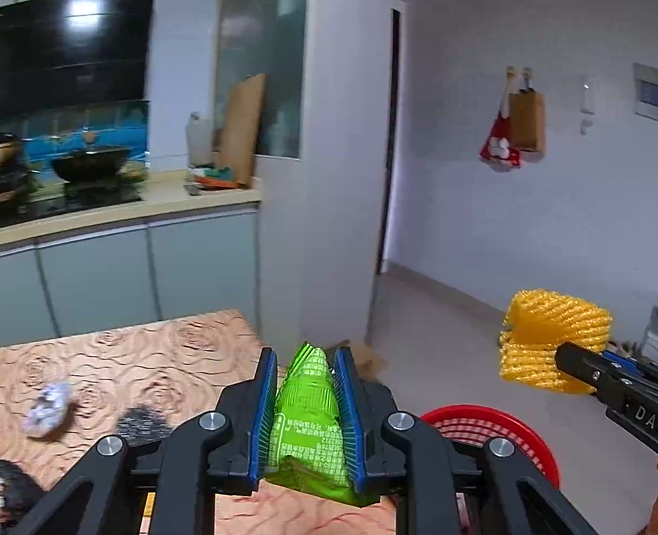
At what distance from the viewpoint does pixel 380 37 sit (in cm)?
86.9

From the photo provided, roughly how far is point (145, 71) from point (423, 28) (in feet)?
6.15

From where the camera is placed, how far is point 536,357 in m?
0.18

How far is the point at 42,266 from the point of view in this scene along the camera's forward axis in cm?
70.2

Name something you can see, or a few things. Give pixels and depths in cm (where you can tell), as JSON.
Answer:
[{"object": "foam net", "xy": [548, 340]}, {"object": "basket", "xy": [513, 431]}, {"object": "green snack wrapper", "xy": [311, 427], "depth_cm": 8.7}, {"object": "kitchen counter", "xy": [97, 220], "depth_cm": 79.0}]

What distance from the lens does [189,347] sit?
44.4 centimetres

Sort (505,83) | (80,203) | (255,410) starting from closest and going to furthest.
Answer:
(255,410) < (80,203) < (505,83)

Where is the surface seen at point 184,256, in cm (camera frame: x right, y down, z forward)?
(-46.3, -3.8, 100.7)

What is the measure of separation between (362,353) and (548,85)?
5.768 ft

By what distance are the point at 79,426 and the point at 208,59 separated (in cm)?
157.9

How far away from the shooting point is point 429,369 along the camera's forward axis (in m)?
1.51

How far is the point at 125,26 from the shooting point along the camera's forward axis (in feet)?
2.97

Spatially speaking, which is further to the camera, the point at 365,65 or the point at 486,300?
the point at 486,300

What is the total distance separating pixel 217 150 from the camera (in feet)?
4.41

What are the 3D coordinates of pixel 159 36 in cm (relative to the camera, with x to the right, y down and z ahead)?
(-73.2, -105.6, 108.9)

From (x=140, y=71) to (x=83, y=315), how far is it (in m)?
0.99

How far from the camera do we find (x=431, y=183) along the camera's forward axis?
218.4 cm

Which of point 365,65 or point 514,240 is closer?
point 365,65
